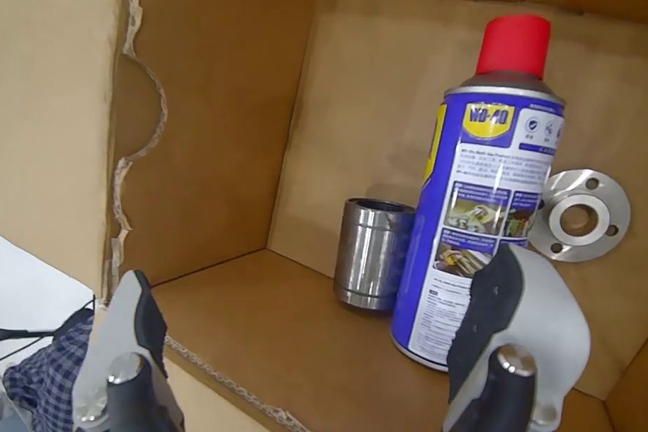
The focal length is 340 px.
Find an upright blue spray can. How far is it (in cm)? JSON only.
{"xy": [485, 225], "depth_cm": 17.1}
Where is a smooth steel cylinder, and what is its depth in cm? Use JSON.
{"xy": [372, 260], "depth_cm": 22.1}
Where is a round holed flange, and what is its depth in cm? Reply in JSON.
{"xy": [581, 213], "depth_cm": 19.8}
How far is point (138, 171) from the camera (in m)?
0.189
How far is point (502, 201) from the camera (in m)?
0.166
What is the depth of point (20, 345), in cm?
76.1
